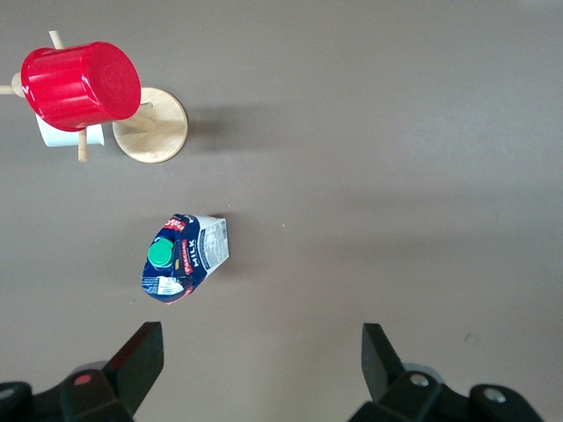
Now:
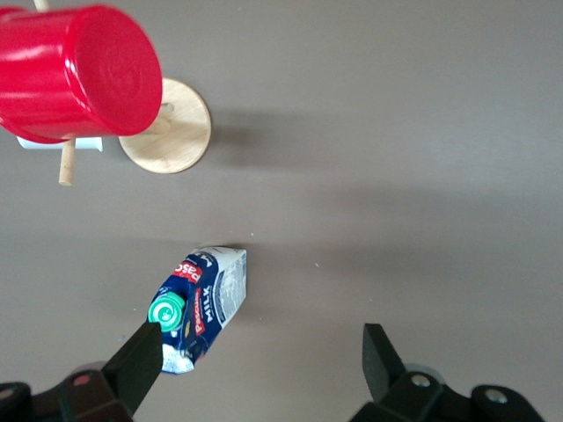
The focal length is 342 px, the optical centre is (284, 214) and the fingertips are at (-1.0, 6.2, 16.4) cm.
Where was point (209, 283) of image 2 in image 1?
[193, 238]
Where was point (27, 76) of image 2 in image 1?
[59, 88]
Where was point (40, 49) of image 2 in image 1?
[64, 71]
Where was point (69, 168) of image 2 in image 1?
[84, 150]
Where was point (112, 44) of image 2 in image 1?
[106, 64]
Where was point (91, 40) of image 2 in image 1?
[95, 63]
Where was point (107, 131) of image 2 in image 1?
[109, 117]
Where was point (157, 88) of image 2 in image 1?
[137, 89]
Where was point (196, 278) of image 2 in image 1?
[181, 228]
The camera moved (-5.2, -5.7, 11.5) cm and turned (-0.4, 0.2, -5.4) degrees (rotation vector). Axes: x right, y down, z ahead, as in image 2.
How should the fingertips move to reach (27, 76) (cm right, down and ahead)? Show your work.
In image 1: (59, 88)
Lens distortion: small
With the camera's turn undone = (59, 88) rotated by (0.4, -0.2, 5.4) degrees = (70, 64)
Shift in x = 70 - 27 = 43 px
Pixels from centre = 70 - 284 = -214 px
Depth = (focal length * move right - pixels from centre * move ahead) / shift = (342 * (-5.2) - (-214) * 11.5) / 43 = (-1778.4 - (-2461)) / 43 = 682.6 / 43 = 15.9 cm
Right of the camera = (x - centre x) * depth / focal length = (27 - 284) * 15.9 / 342 = -11.9 cm
Down from the camera = (y - centre y) * depth / focal length = (76 - 214) * 15.9 / 342 = -6.4 cm
From the fingertips = (right, down, depth) - fingertips = (-11.9, -6.4, 15.9) - (-1.0, 6.2, 16.4) = (-10.9, -12.6, -0.5) cm
Would the fingertips close on that exact spot? no
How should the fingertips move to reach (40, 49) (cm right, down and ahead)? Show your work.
In image 1: (64, 71)
Lens distortion: small
With the camera's turn undone = (64, 71) rotated by (0.4, -0.2, 5.4) degrees = (76, 48)
Shift in x = 76 - 40 = 36 px
Pixels from centre = 76 - 284 = -208 px
Depth = (focal length * move right - pixels from centre * move ahead) / shift = (342 * (-5.2) - (-208) * 11.5) / 36 = (-1778.4 - (-2392)) / 36 = 613.6 / 36 = 17.0 cm
Right of the camera: about -12.3 cm
Down from the camera: about -8.3 cm
From the fingertips = (right, down, depth) - fingertips = (-12.3, -8.3, 17.0) - (-1.0, 6.2, 16.4) = (-11.3, -14.5, 0.6) cm
Would the fingertips close on that exact spot? no
